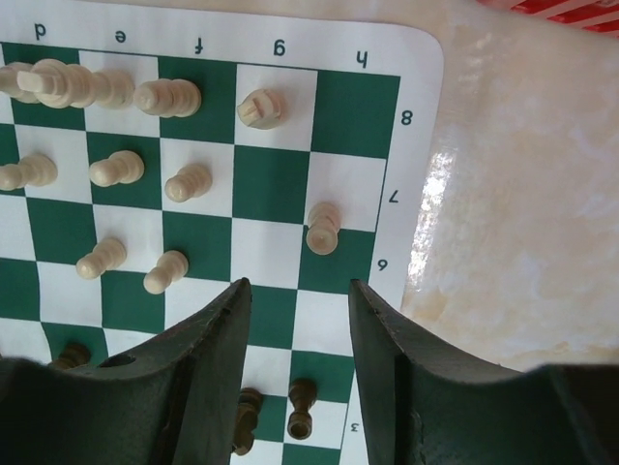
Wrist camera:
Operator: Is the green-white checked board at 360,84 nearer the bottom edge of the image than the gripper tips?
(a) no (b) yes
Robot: (a) no
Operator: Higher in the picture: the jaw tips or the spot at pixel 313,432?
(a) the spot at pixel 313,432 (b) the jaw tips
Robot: (b) the jaw tips
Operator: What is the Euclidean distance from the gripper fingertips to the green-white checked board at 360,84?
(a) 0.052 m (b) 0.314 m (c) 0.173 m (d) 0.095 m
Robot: (d) 0.095 m
